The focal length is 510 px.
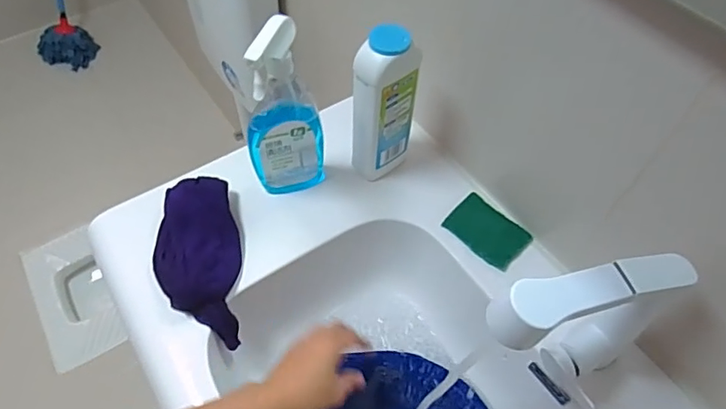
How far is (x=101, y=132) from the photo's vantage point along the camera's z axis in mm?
2382

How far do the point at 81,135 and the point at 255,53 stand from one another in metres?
2.206

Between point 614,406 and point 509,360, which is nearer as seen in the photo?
point 614,406

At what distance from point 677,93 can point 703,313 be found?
8.84 inches

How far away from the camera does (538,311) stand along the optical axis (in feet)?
1.278

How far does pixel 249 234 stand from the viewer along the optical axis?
68.3cm

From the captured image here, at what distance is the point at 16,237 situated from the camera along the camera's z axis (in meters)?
2.169

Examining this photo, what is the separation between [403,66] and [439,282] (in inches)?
12.52

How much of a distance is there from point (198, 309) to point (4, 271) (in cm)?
204.4

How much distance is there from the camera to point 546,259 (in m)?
0.666

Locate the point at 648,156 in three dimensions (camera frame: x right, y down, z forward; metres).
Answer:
(0.303, -0.052, 0.557)

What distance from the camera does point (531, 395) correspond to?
2.114ft

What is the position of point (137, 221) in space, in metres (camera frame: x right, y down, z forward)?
(-0.291, 0.022, 0.650)

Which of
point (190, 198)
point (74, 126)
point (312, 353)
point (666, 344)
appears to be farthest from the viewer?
point (74, 126)

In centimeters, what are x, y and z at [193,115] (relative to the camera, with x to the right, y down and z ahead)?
(-85.2, -44.7, 253.4)

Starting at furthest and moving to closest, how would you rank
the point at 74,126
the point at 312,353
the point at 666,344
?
the point at 74,126
the point at 666,344
the point at 312,353

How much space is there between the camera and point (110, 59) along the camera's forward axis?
2.291 m

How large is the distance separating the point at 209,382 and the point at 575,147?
51.1 cm

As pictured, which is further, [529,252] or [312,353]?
[529,252]

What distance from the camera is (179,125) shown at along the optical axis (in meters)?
2.523

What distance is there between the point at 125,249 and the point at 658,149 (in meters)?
0.626

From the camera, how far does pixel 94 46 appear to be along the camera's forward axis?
2010 mm

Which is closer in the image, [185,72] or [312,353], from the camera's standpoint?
[312,353]
